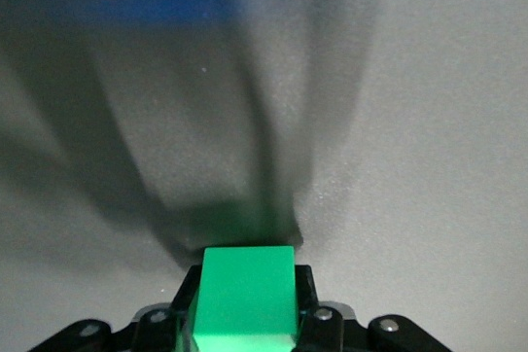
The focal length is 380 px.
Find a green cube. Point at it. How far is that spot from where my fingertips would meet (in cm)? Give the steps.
Where the fingertips would meet: pixel (251, 303), depth ≈ 16.4 cm
Green cube: pixel (247, 307), depth ≈ 13.1 cm
Forward = object depth - fingertip depth = 13.1 - 16.4 = -3.3 cm
Right of the fingertips ≈ 0.1 cm
Down from the fingertips ≈ -1.1 cm
Total distance = √(forward² + right² + down²) = √((-3.3)² + 0.1² + (-1.1)²) = 3.5 cm
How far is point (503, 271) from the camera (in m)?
0.19
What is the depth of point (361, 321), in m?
0.21
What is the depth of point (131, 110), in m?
0.10
